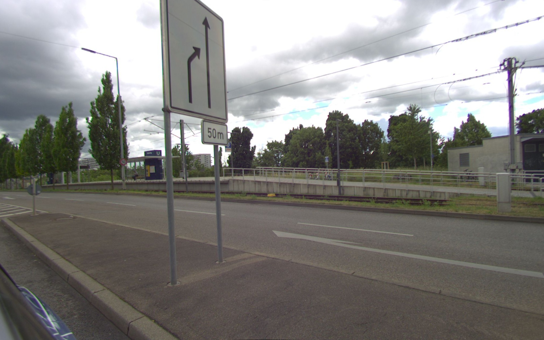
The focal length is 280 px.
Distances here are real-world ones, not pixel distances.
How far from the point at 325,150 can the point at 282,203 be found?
27.8 m

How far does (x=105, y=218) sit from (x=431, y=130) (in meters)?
30.9

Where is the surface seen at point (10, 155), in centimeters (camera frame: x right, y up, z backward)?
(-4489, 225, -4926)

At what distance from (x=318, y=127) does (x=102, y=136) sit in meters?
35.1

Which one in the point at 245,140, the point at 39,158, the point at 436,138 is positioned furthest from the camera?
the point at 245,140

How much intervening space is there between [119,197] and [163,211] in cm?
1081

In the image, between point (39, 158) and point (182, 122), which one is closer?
point (182, 122)

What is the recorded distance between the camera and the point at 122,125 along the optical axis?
87.9 ft

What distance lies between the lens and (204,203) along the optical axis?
574 inches

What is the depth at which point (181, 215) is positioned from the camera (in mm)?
10166

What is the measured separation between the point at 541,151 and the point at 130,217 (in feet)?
96.3

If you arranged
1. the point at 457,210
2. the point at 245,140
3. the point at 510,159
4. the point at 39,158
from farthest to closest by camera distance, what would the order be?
the point at 245,140 > the point at 39,158 > the point at 510,159 > the point at 457,210

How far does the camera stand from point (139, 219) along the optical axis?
9.64m

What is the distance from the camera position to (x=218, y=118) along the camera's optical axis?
4198mm

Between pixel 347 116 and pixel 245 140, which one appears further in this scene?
pixel 245 140

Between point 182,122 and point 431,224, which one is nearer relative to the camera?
point 431,224

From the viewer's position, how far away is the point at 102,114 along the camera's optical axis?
82.9 feet

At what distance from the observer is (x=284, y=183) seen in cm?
2065

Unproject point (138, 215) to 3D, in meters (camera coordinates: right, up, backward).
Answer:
(-4.75, -1.67, -10.41)

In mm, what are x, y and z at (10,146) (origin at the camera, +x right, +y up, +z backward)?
(-48600, 4166, -53470)

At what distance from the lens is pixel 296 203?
11996 mm

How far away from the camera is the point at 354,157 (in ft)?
142

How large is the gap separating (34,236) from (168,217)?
3.88 m
